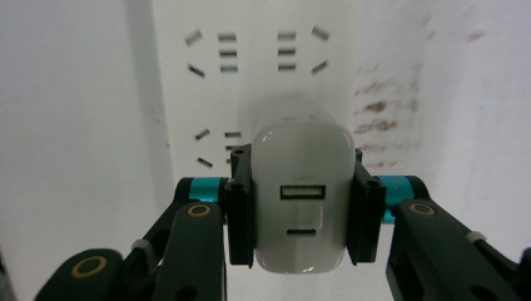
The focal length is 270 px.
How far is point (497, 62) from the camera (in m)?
0.146
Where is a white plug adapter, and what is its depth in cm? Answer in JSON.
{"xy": [303, 159], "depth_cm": 8.4}
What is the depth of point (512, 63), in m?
0.146
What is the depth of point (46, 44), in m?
0.143
